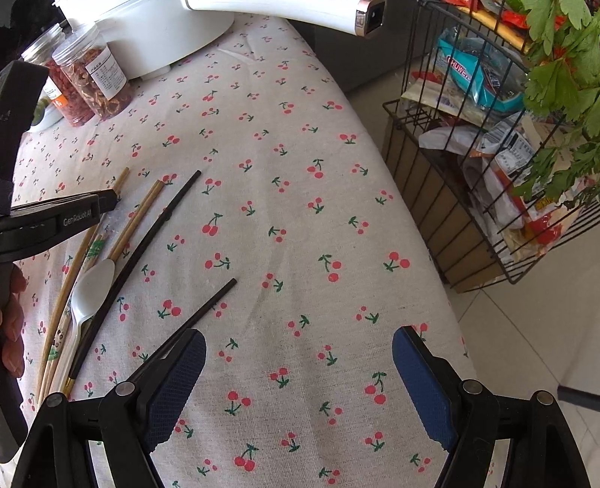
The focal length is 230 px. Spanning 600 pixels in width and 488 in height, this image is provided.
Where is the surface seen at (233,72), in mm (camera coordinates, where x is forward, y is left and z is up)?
(255, 76, 203)

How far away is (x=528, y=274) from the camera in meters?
0.48

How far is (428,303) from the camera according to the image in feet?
0.51

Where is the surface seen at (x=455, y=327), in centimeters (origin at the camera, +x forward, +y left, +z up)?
(15.2, -10.1, -4.9)

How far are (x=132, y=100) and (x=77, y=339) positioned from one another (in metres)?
0.28

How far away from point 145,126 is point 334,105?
0.20 meters

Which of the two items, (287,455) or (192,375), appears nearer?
(192,375)

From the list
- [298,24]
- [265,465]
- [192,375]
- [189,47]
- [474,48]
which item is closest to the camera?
[192,375]

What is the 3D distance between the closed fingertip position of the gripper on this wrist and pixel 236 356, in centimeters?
5.3

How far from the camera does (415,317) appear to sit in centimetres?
15.2

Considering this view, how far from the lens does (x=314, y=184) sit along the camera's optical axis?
7.63 inches

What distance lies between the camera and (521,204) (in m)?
0.22

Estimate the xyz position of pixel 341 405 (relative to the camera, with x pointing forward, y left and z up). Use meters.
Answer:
(0.137, -0.023, -0.087)

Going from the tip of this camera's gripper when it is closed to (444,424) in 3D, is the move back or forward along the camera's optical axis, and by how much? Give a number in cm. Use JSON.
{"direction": "back", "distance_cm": 7.1}

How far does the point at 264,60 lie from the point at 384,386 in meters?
0.34

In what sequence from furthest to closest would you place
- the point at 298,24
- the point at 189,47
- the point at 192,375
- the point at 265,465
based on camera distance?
the point at 298,24
the point at 189,47
the point at 265,465
the point at 192,375

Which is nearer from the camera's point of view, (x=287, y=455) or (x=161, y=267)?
(x=287, y=455)

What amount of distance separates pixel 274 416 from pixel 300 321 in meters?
0.06

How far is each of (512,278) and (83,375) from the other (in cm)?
46.4

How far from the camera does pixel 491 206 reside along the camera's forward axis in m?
0.27

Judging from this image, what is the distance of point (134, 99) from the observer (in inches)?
9.96

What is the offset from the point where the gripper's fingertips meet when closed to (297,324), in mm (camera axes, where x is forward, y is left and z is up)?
(29, 3, -6)

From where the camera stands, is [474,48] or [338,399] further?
[474,48]

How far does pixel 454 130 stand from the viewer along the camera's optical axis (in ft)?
0.88

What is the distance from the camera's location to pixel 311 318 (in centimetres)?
15.9

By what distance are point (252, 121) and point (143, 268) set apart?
155mm

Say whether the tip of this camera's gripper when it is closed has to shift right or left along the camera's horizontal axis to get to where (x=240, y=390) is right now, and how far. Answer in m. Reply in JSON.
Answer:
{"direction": "left", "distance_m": 0.037}
